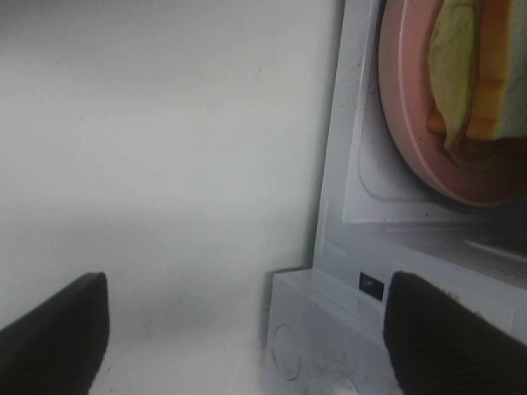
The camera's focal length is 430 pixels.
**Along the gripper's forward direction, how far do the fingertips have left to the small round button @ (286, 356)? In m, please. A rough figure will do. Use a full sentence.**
Measured along the approach axis, the fingertips are short of the small round button @ (286, 356) by 0.14 meters.

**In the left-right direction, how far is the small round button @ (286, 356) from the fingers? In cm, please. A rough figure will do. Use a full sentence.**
The lateral shift required before the jaws line up with the small round button @ (286, 356) is 3 centimeters right.

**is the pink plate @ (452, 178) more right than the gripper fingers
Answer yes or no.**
yes

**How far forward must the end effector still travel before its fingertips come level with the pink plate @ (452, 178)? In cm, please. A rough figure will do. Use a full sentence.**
The axial distance from the jaws to the pink plate @ (452, 178) is 19 centimeters.

